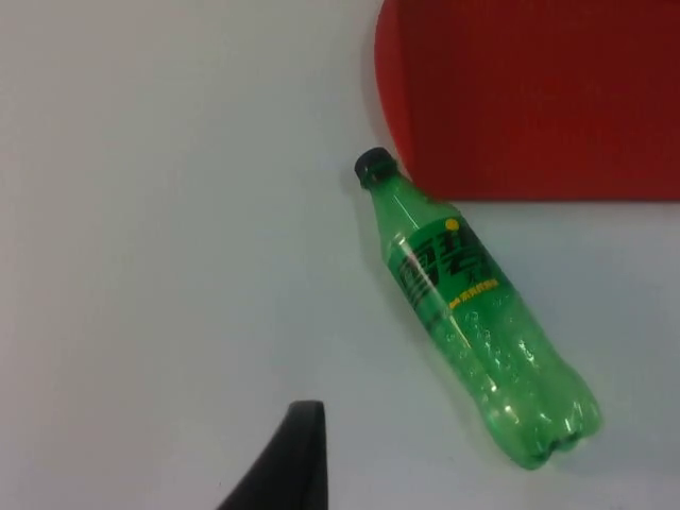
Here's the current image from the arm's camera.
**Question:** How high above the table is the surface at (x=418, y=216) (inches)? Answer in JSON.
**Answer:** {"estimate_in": 2.0}

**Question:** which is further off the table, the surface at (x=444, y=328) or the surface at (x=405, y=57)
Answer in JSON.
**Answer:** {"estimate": "surface at (x=444, y=328)"}

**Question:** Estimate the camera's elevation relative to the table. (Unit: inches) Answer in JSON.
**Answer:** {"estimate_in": 16.0}

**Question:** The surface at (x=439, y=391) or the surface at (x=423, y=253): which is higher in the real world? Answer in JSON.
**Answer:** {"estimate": "surface at (x=423, y=253)"}

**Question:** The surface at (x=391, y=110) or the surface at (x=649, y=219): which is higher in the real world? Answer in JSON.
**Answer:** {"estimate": "surface at (x=391, y=110)"}

